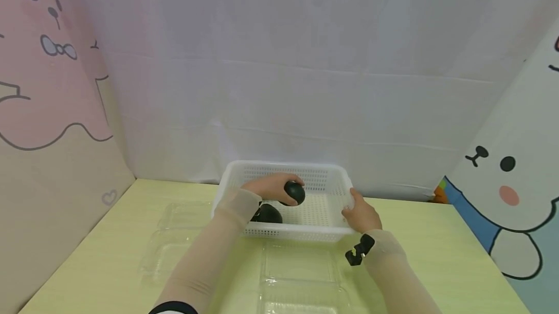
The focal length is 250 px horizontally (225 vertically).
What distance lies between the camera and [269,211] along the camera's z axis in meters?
0.63

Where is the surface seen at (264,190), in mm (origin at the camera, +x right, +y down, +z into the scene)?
(-30, 72, 472)

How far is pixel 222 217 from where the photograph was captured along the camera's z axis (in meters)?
0.43

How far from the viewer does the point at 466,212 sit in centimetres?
69.6

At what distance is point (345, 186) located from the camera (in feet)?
2.13

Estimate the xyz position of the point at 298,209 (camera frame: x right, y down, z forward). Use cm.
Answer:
(5.4, 16.8, 70.3)

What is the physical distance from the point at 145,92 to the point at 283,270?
60.4 cm

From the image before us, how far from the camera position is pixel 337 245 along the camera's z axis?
1.951 ft

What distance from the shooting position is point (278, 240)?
59.3cm

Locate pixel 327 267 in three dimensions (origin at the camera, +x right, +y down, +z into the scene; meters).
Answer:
(0.109, 0.277, 0.553)

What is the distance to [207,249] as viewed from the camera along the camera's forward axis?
39.3 centimetres

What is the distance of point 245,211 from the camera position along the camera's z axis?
0.45 metres

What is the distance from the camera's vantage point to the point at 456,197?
733 mm

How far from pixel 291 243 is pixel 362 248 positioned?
0.18 metres

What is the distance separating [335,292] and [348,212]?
0.605 feet

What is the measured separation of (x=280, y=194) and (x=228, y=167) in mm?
245

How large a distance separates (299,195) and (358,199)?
0.14 meters
